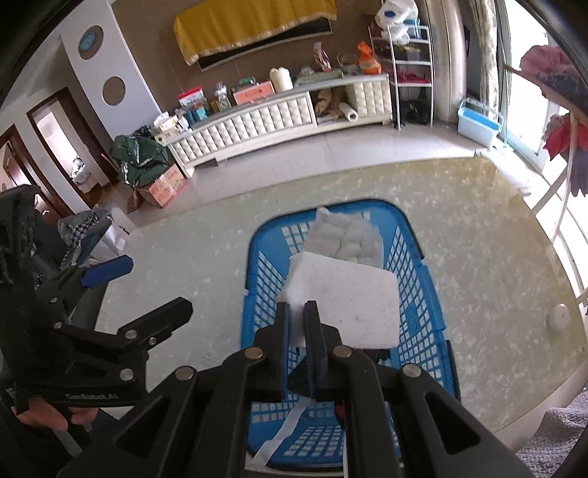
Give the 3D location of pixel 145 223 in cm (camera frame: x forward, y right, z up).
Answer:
(135.3, -108.5, 19.9)

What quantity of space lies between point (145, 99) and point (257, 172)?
1.22 metres

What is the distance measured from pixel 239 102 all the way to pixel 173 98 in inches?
26.74

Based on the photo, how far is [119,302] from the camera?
0.39m

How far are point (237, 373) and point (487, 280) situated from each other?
0.33 metres

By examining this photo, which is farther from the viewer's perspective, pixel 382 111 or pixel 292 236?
pixel 382 111

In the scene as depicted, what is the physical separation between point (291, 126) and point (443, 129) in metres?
1.09

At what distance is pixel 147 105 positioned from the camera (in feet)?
4.06

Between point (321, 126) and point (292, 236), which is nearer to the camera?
point (292, 236)

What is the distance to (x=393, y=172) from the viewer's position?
408 millimetres

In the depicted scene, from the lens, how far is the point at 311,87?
1.10 metres

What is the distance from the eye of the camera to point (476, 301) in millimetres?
221

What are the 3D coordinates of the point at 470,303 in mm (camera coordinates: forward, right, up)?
(223, 226, -69)

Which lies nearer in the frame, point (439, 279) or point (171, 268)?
point (439, 279)

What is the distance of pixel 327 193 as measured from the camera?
16.38 inches

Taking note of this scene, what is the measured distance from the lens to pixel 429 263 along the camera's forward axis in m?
0.28

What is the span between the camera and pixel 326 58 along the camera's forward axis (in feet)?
3.31

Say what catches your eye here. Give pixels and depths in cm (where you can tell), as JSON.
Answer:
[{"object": "blue plastic basket", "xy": [415, 264], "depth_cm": 16.0}, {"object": "yellow cloth", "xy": [250, 25]}, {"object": "marbled tabletop", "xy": [184, 257], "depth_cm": 41.1}, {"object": "white strip", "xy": [282, 434]}, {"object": "long quilted cabinet", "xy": [264, 124], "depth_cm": 129.7}]
